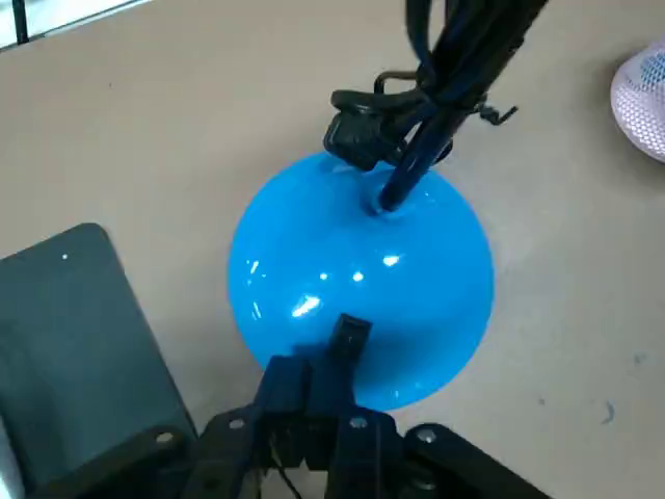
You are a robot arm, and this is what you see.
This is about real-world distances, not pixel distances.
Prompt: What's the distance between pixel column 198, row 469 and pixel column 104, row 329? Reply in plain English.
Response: Between pixel column 198, row 469 and pixel column 104, row 329, the distance is 149 mm.

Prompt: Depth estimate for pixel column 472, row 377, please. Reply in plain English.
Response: Pixel column 472, row 377 is at a depth of 209 mm.

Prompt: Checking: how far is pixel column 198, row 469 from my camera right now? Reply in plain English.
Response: Pixel column 198, row 469 appears at a camera distance of 80 mm.

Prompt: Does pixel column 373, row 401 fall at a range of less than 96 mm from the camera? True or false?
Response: False

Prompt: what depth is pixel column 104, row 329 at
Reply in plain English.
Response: Measured from the camera, pixel column 104, row 329 is 200 mm away.

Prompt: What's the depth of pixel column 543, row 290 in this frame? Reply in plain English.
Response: In this image, the depth of pixel column 543, row 290 is roughly 222 mm.

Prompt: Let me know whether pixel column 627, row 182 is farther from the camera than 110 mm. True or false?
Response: True

